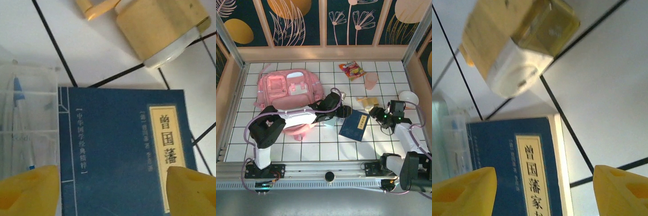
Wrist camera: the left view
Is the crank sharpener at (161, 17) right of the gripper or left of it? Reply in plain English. The side of the gripper that the crank sharpener at (161, 17) is on is the right.
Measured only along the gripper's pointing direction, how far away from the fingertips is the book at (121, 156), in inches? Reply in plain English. Depth-wise, along the approach, the book at (121, 156) lies in front of the fingers by 2.9 inches.
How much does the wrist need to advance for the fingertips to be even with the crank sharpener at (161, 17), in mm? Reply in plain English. The remaining forward travel before the fingers are even with the crank sharpener at (161, 17) is 139 millimetres.
